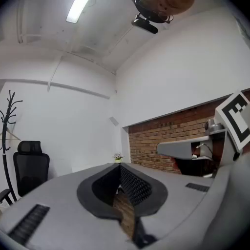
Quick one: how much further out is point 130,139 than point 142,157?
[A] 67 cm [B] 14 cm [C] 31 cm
[C]
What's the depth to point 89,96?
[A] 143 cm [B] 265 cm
[A]
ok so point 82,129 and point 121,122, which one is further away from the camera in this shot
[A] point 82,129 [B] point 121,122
[B]
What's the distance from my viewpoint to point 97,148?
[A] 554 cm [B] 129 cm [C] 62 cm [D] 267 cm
[B]
